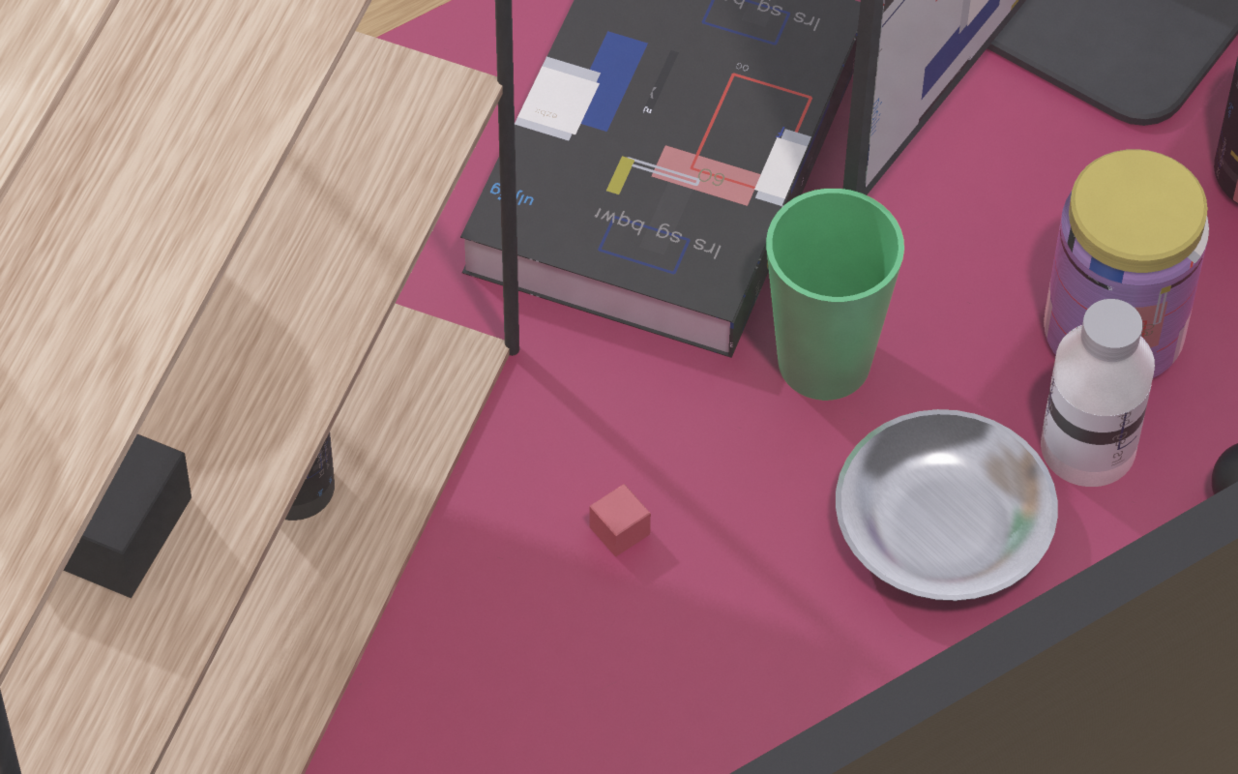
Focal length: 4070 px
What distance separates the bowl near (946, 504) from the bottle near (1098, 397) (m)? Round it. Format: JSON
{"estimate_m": 0.1}
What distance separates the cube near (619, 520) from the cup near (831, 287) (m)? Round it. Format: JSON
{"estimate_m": 0.2}
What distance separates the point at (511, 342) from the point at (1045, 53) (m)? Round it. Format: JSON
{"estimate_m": 0.4}
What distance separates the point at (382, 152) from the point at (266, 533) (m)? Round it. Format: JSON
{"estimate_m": 0.2}
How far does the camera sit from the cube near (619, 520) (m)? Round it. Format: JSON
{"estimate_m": 2.1}
